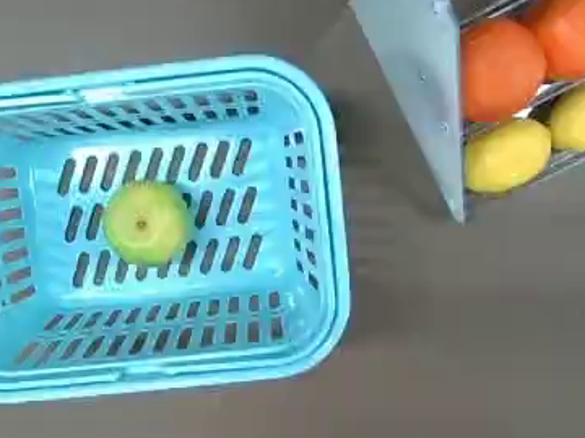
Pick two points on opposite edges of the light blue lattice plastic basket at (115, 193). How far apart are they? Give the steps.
True size ≈ 23.2 cm
Edges: (103, 72), (137, 391)
Size in pixels = sqrt((137 - 103)^2 + (391 - 72)^2) = 321 px
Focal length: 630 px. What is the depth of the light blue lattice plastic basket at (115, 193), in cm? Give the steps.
Depth = focal length * true size / size in pixels = 630 * 23.2 / 321 = 45.5 cm
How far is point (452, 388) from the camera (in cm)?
65.4
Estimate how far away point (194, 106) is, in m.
0.51
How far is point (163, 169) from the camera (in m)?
0.62
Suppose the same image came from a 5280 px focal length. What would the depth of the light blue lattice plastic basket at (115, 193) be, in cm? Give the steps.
Depth = focal length * true size / size in pixels = 5280 * 23.2 / 321 = 381.6 cm
